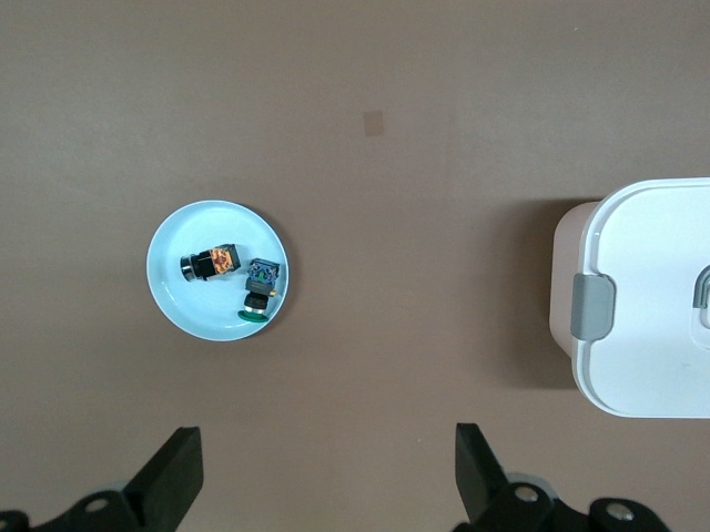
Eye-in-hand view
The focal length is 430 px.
Q: distance between the orange switch at pixel x=210, y=263 and the plate at pixel x=178, y=303?
8.7 cm.
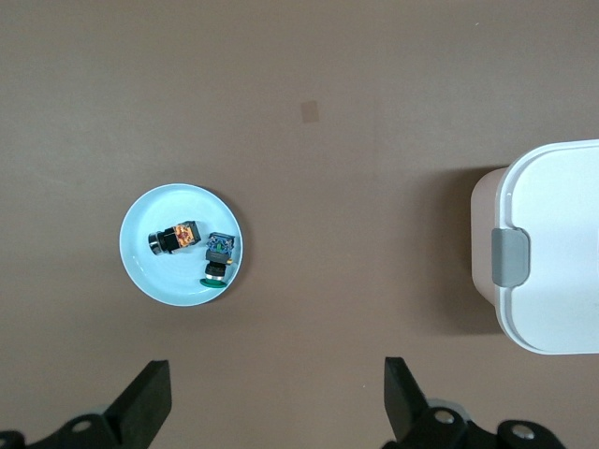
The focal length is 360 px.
Q: distance between the blue-green switch at pixel x=218, y=255 and the orange switch at pixel x=175, y=238?
6.7 cm.
